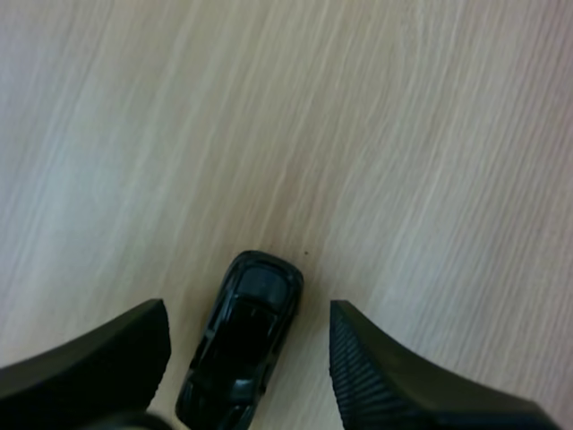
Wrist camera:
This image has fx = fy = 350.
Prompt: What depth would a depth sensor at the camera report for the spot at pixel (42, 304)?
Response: 130 mm

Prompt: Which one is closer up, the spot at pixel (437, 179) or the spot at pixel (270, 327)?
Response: the spot at pixel (270, 327)

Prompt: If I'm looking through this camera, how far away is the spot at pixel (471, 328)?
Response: 138 mm

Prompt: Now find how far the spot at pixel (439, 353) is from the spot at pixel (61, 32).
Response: 190 mm

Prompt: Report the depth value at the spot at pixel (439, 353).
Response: 137 mm

